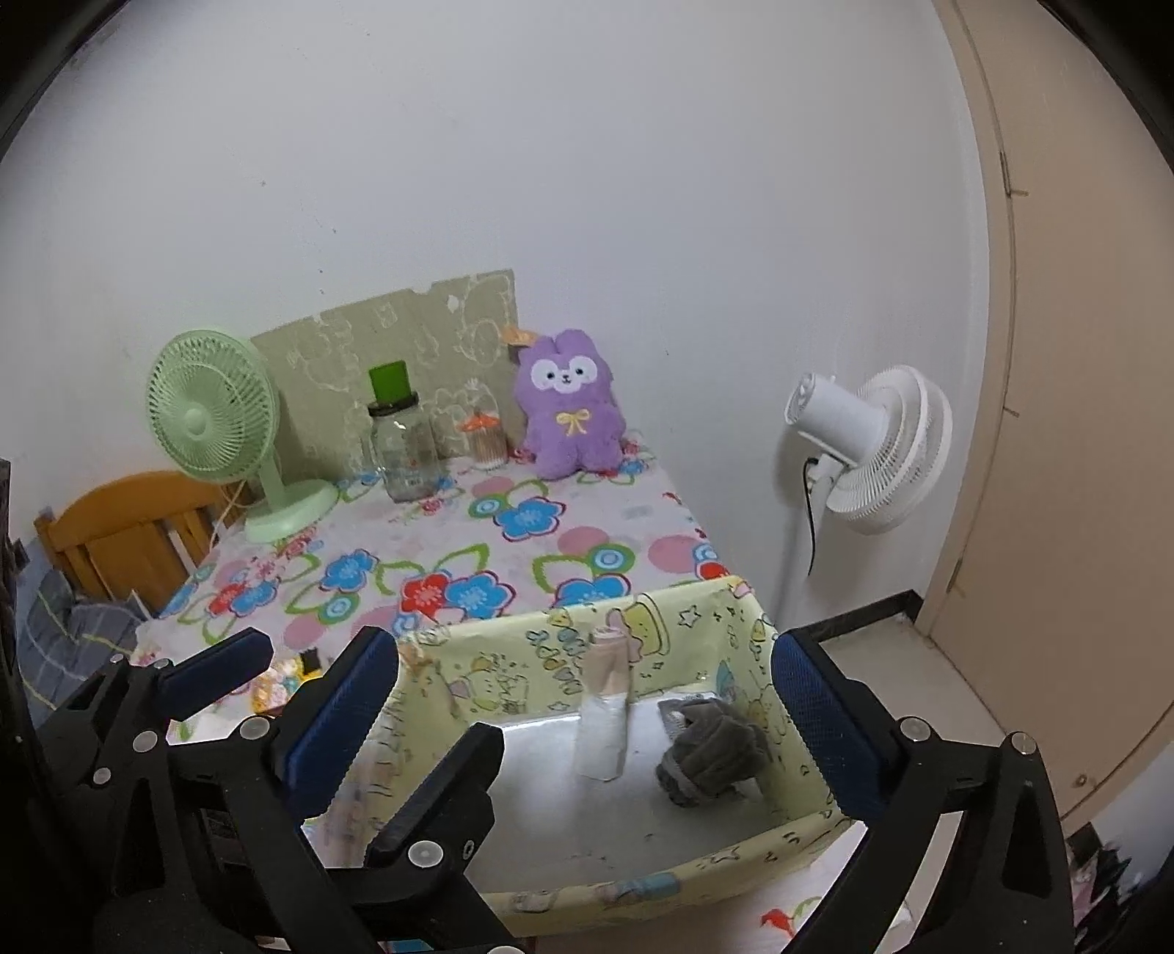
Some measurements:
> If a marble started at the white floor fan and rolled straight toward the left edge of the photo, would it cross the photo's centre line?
yes
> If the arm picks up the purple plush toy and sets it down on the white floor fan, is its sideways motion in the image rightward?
yes
